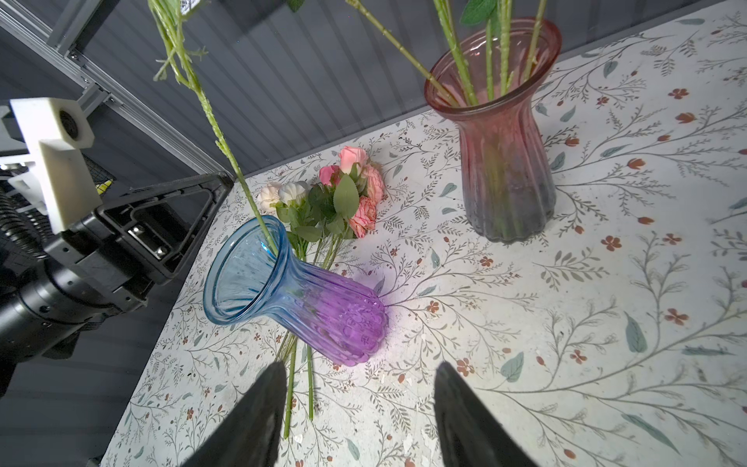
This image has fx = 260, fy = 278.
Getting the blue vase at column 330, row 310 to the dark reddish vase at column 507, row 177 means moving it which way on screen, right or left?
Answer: Right
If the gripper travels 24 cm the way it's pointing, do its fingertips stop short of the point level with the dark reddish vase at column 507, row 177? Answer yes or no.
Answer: No
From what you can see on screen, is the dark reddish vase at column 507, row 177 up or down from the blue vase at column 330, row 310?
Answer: Up
